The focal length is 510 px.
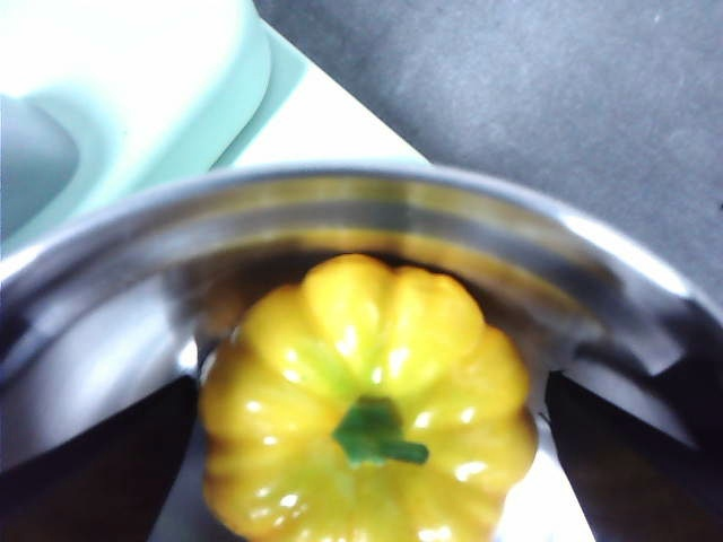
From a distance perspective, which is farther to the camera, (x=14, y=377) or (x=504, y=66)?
(x=504, y=66)

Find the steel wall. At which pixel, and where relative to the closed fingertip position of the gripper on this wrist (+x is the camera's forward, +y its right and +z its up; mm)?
(340, 203), offset (-13, -7, 44)

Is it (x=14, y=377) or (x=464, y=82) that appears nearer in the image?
(x=14, y=377)

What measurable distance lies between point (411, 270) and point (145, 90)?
0.240 ft

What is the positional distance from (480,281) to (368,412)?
4.1cm

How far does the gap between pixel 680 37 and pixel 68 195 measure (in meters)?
0.243

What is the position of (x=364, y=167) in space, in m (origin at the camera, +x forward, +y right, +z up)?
(0.110, -0.001, 0.022)

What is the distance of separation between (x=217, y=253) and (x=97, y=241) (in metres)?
0.023

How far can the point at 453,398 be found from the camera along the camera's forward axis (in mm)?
102

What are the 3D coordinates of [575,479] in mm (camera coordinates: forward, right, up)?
(107, 43, -44)

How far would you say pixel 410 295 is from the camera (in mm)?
105

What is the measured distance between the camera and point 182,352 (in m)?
0.125

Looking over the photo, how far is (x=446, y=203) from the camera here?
11.0 centimetres

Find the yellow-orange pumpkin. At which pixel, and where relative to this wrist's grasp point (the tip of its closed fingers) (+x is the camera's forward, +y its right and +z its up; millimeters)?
[367, 395], offset (-22, -2, 4)

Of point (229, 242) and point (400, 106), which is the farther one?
point (400, 106)

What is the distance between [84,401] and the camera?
0.383 feet

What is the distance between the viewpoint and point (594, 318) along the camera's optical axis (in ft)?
0.380

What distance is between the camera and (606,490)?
9.6 centimetres

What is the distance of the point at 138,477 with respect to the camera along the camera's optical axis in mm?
98
